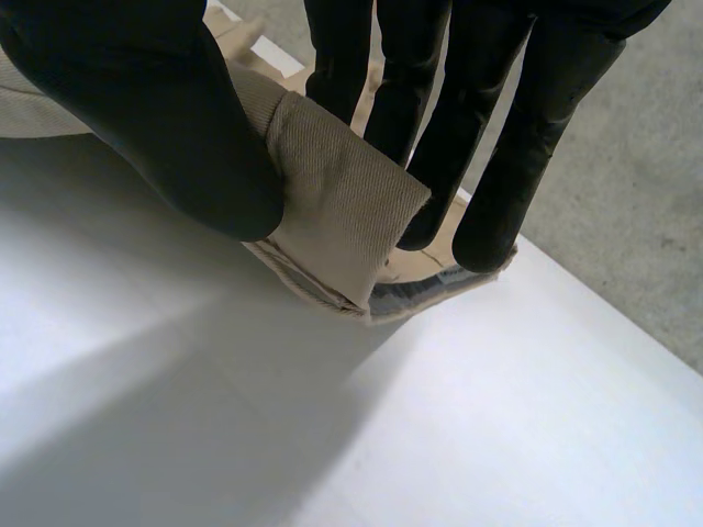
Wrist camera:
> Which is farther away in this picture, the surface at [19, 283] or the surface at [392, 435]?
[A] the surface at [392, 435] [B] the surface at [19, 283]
[A]
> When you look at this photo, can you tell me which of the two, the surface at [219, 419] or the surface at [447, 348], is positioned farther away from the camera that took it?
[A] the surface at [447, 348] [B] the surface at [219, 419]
[A]
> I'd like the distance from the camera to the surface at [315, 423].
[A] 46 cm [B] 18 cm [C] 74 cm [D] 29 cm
[B]
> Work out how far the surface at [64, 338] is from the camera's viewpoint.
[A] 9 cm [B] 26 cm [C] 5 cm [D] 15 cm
[D]
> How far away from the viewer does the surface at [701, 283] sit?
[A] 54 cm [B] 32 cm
[A]
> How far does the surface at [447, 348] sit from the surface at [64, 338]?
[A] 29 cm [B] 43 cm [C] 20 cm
[C]
